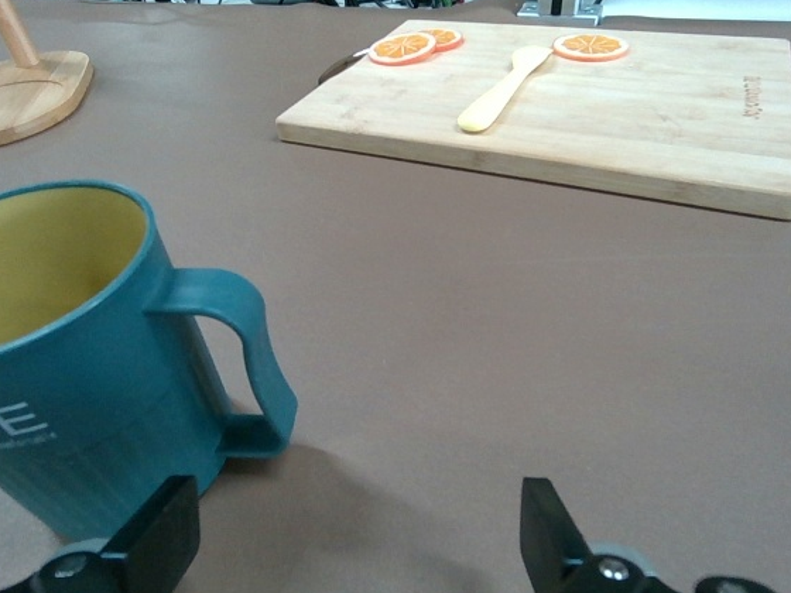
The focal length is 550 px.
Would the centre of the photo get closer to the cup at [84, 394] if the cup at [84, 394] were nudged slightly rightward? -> yes
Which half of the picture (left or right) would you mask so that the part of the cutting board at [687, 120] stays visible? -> left
